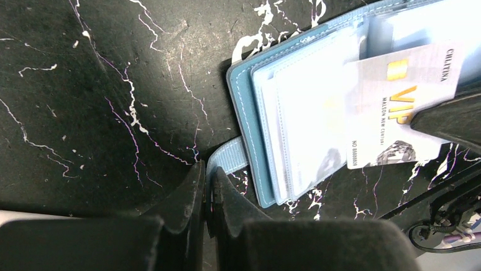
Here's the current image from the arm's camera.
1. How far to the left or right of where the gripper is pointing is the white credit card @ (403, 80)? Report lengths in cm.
Lining my fingers up with the white credit card @ (403, 80) takes a sideways move of 10.4 centimetres to the right.
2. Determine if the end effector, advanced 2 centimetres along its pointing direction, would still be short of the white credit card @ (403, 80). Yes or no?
Yes.
